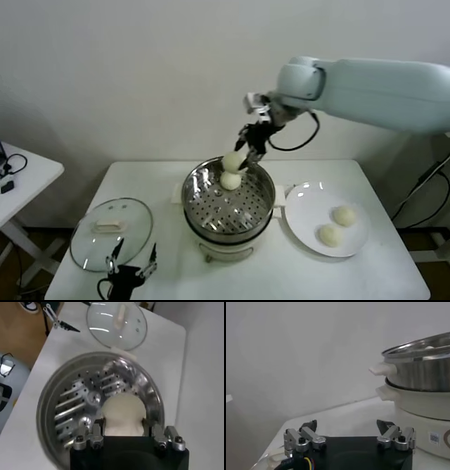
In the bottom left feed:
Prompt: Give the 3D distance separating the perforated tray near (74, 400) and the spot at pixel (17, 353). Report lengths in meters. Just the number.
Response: 1.175

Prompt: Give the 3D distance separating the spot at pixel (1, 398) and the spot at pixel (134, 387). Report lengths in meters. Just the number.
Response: 0.889

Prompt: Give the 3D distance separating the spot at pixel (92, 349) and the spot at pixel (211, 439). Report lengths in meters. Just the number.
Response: 0.529

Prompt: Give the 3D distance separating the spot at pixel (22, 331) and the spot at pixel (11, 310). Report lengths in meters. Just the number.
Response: 0.224

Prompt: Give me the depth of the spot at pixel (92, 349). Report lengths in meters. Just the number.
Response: 0.622

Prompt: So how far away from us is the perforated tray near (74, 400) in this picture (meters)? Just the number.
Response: 0.402

